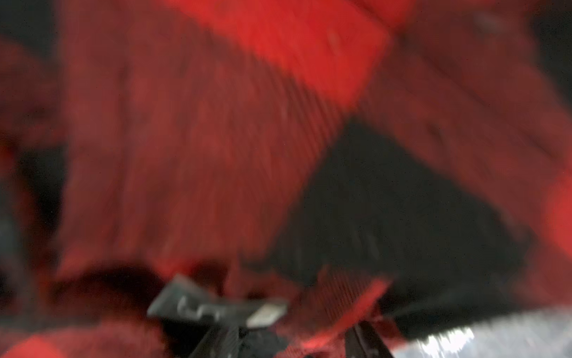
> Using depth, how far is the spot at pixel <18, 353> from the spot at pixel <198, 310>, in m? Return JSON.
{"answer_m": 0.059}
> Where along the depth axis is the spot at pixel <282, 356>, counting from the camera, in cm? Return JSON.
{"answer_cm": 9.0}
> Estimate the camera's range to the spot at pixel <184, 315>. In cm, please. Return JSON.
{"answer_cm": 7.4}
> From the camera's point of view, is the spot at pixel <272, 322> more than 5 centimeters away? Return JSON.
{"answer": true}
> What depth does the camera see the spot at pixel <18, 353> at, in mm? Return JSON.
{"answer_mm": 75}
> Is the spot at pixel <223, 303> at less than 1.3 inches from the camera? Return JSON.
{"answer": false}
